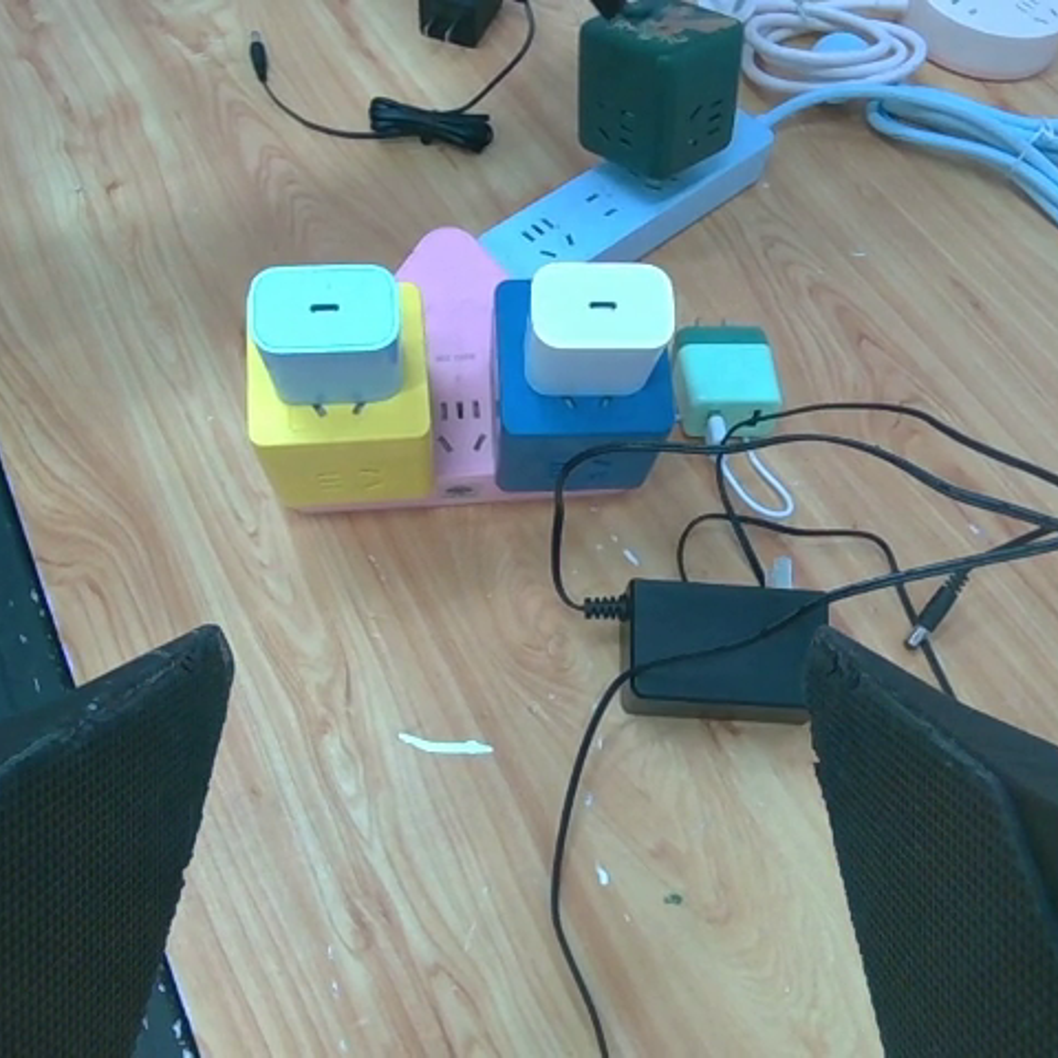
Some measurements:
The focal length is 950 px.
Q1. depth of the plug at (318, 307)
A rough figure will do. Tell me briefly.
A1. The estimated depth of the plug at (318, 307) from the camera is 11 inches.

